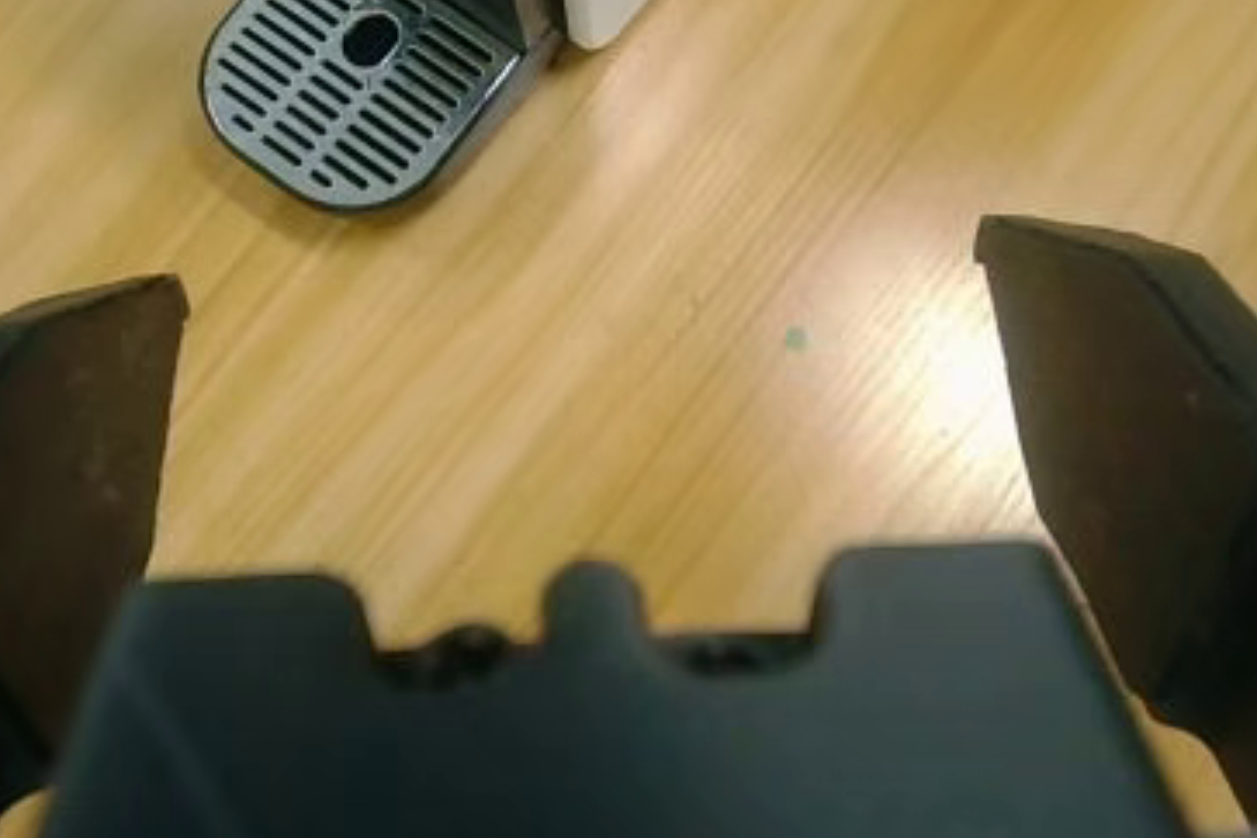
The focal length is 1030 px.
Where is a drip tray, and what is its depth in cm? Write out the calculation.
Location: (344, 77)
Edge pixels: (235, 8), (455, 153)
Size in pixels = sqrt((455 - 235)^2 + (153 - 8)^2) = 263 px
Actual size: about 8.4 cm
Depth = focal length * actual size / size in pixels = 1030 * 8.4 / 263 = 32.9 cm
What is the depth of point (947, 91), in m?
0.328
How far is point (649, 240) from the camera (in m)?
0.323
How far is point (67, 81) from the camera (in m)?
0.344
